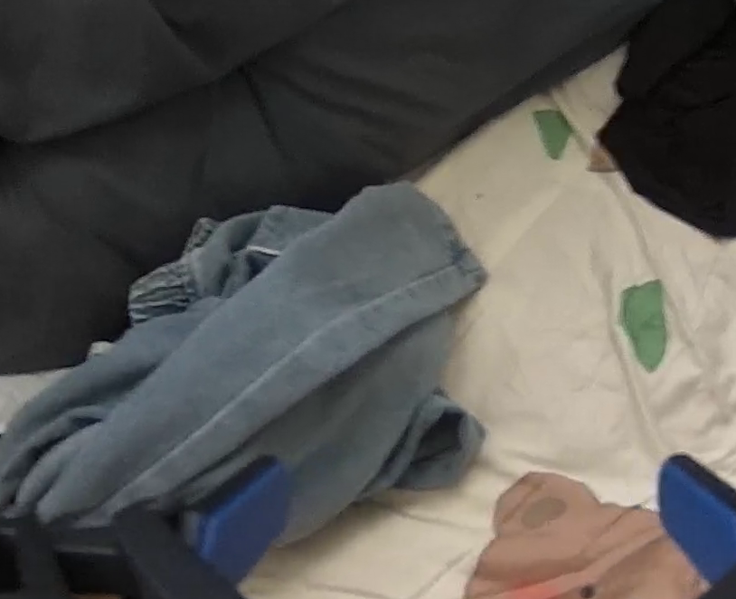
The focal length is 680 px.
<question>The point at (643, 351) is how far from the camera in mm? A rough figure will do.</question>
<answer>509 millimetres</answer>
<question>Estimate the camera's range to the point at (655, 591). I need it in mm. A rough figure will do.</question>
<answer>435 millimetres</answer>
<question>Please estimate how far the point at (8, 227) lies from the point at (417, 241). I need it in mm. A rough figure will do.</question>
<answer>298 millimetres</answer>
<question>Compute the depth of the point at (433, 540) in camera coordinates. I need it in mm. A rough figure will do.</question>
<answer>473 millimetres</answer>
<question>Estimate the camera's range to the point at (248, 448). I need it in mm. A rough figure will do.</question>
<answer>364 millimetres</answer>
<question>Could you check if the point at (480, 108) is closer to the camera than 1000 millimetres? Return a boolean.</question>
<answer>True</answer>
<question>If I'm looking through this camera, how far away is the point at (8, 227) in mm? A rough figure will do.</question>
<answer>403 millimetres</answer>
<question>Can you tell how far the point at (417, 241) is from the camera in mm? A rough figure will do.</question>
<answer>501 millimetres</answer>
